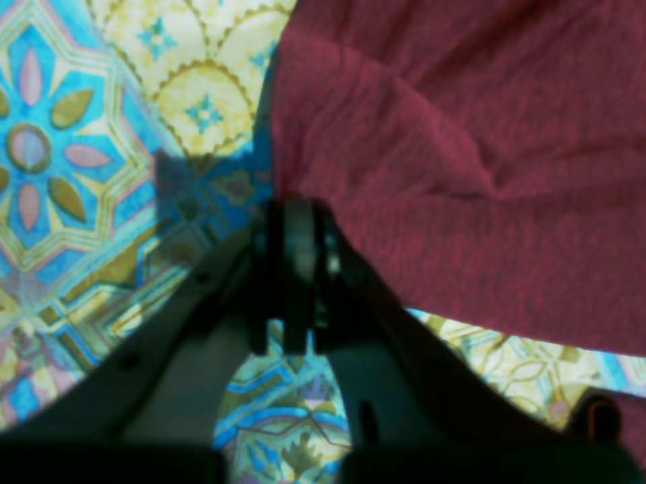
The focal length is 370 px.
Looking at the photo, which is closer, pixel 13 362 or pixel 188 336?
pixel 188 336

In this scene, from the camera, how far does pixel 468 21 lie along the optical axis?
4.63 inches

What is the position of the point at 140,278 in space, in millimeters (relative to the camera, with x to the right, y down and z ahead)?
(-71, 14, 136)

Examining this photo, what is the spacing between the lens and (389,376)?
69 mm

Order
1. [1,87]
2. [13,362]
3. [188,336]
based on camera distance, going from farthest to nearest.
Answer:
[13,362] > [1,87] > [188,336]

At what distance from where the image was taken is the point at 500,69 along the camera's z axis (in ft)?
0.39

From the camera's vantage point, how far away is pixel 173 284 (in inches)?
5.39

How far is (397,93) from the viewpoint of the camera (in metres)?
0.12

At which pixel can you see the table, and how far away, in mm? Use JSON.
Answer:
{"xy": [23, 148], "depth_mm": 126}

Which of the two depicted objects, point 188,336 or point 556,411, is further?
point 556,411

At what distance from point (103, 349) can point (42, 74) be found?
0.348 ft

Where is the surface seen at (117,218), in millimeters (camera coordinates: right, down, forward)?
(-78, -9, 132)

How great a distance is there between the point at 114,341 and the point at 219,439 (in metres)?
0.06

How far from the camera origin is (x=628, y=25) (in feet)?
0.41

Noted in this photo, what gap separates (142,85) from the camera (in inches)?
4.83

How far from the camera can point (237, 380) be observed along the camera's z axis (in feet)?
0.48

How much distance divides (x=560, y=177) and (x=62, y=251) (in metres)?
0.18

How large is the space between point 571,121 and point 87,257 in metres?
0.18
